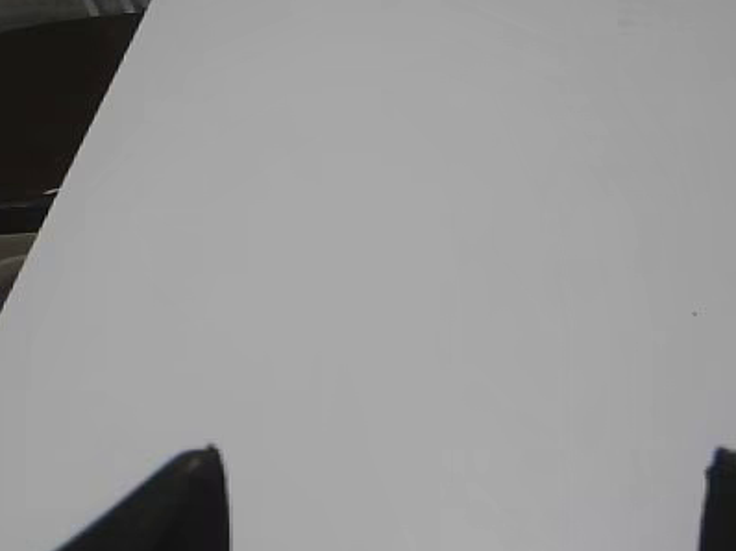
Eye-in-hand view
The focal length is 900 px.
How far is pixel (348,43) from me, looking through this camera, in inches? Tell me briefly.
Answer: About 22.0 in from the camera.
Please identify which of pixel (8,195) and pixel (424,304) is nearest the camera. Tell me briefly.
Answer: Closer: pixel (424,304)
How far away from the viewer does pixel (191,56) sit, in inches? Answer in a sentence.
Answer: I'd estimate 22.4 in.
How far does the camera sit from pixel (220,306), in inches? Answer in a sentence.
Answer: It's about 17.0 in away.
